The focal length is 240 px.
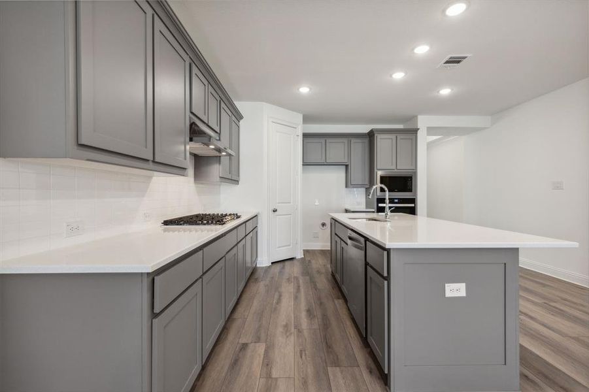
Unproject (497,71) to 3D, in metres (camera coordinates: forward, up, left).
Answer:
(3.04, 1.55, -2.53)

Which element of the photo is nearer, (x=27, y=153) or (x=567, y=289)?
(x=27, y=153)

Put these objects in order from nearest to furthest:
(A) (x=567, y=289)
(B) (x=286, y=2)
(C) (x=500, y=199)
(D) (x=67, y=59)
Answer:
1. (D) (x=67, y=59)
2. (B) (x=286, y=2)
3. (A) (x=567, y=289)
4. (C) (x=500, y=199)

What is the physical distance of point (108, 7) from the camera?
1.11m

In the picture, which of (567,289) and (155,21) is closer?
(155,21)

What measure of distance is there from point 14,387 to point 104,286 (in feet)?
1.76

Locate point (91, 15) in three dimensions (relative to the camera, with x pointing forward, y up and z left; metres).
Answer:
(1.03, 0.76, 0.85)

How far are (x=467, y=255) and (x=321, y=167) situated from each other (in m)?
4.04

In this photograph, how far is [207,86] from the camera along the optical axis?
2.43 metres

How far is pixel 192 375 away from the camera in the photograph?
4.55 feet

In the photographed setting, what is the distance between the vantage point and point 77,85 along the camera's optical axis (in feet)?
3.19

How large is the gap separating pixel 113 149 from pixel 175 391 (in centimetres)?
120

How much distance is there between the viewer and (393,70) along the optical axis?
302 centimetres

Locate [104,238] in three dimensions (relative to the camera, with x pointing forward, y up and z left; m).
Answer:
(1.57, -0.27, 1.22)

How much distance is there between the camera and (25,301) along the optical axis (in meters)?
0.97

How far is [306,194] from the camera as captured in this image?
534 centimetres

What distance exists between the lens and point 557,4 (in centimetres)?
196

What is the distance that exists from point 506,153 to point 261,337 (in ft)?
16.8

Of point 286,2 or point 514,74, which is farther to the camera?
point 514,74

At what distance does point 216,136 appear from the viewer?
8.16 feet

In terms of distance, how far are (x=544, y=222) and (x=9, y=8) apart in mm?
5784

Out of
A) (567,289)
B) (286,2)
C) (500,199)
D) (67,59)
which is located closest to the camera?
(67,59)

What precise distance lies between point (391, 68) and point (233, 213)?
8.70 feet
